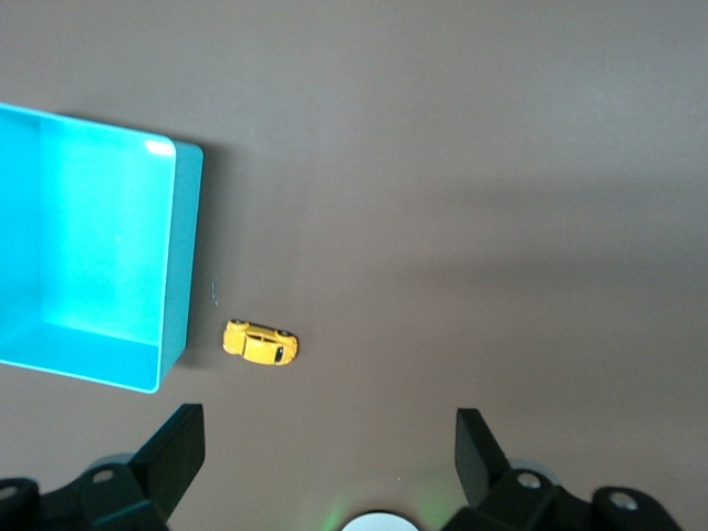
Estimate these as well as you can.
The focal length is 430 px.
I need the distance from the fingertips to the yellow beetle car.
0.448 m
